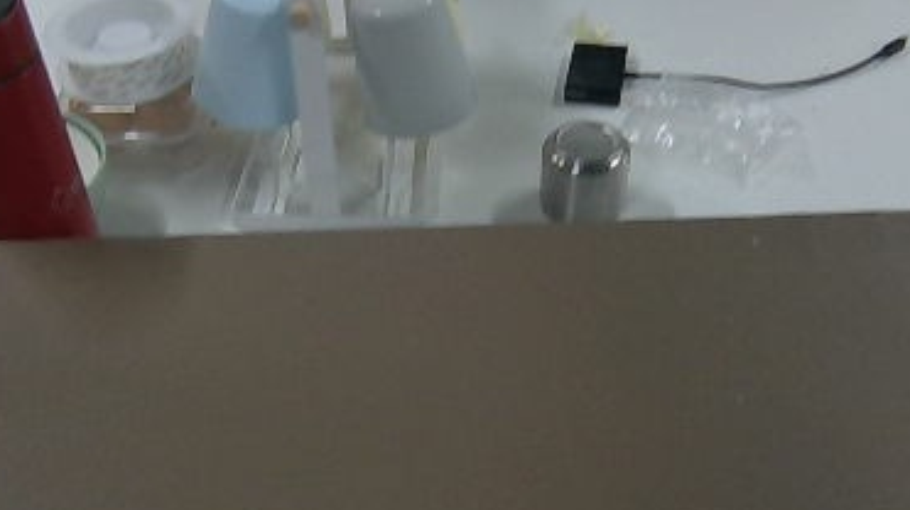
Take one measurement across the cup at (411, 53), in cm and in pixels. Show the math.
Real size ≈ 6.3 cm
Edge pixels: (359, 66), (460, 43)
Size in pixels = √((460 − 359)² + (66 − 43)²) = 104 px
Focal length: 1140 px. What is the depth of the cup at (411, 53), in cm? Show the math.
Depth = focal length × real size / size in pixels = 1140 × 6.3 / 104 = 69.1 cm
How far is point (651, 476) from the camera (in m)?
0.48
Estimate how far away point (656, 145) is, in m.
0.82
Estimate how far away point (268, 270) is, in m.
0.58
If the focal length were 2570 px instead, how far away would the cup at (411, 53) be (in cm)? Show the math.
Depth = focal length × real size / size in pixels = 2570 × 6.3 / 104 = 155.7 cm
